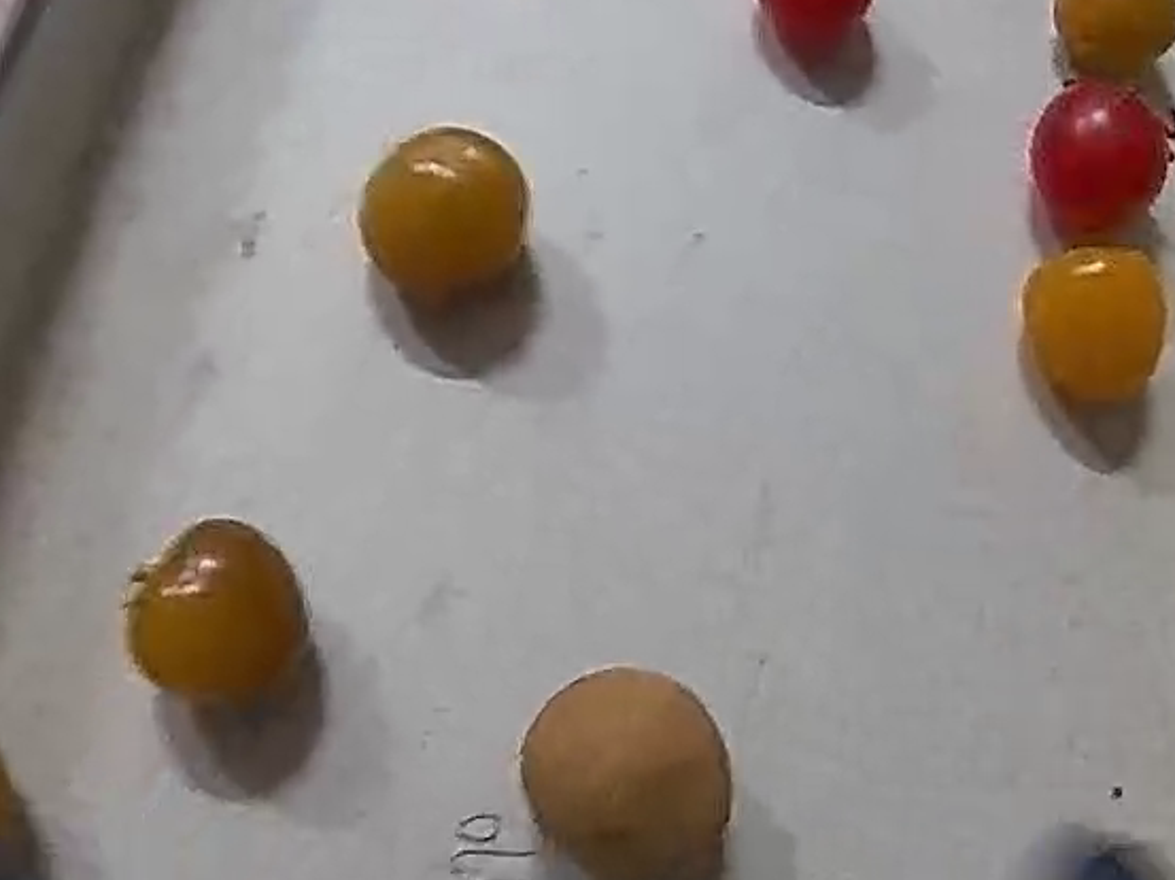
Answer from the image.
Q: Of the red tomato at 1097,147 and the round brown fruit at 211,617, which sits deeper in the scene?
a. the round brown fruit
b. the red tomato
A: b
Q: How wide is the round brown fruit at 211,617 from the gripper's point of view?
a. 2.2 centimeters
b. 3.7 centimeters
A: a
